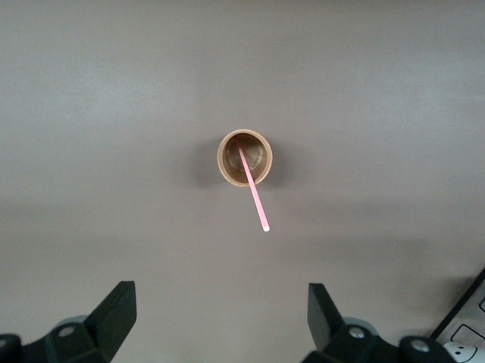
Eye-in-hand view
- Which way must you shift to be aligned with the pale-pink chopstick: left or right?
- The pale-pink chopstick? right.
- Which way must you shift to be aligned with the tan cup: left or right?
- The tan cup? right.
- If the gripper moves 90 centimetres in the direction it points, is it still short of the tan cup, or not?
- No.
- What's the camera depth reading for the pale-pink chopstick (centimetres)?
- The pale-pink chopstick sits about 35.9 centimetres away.
